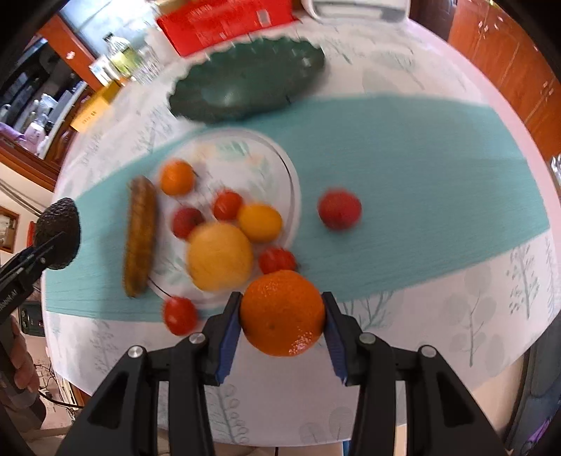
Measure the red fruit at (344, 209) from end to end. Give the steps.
Real size ~ 3.6 cm
Edge pixels: (317, 209), (362, 209)
Size in pixels = 362 - 317 = 45 px
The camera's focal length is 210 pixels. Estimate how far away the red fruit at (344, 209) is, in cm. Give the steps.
Depth = focal length * real size / size in pixels = 210 * 3.6 / 45 = 16.8 cm
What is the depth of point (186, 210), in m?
0.182
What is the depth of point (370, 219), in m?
0.178
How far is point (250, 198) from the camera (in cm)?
20.3
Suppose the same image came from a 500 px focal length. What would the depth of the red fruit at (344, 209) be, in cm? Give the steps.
Depth = focal length * real size / size in pixels = 500 * 3.6 / 45 = 40.0 cm
